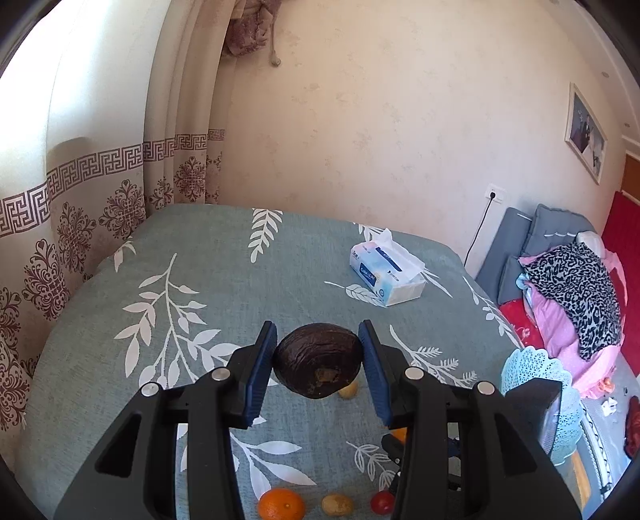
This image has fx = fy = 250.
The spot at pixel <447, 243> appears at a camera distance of 134.5 cm.
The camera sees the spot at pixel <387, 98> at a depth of 90.1 cm.
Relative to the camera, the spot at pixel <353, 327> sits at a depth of 34.1 cm.
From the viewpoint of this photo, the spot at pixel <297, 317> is 33.9 cm away.
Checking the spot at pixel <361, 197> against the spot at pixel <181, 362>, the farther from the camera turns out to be the spot at pixel <361, 197>.
